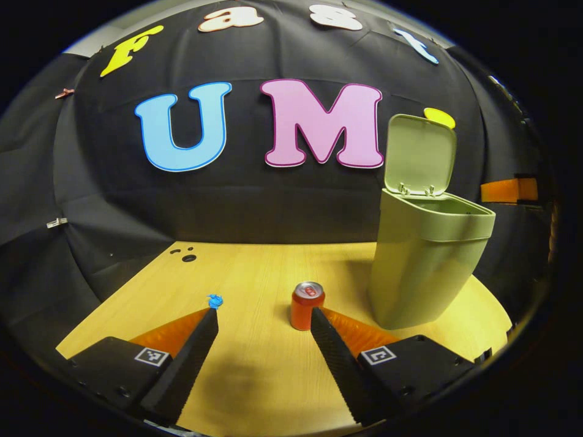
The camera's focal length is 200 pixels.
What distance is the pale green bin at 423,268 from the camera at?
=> 24.6 cm
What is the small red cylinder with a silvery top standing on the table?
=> It is a drink can.
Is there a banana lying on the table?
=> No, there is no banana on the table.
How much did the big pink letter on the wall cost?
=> Can't tell from the photo.
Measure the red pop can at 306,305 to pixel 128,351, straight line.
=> 31.0 cm
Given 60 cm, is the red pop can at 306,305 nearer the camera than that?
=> yes
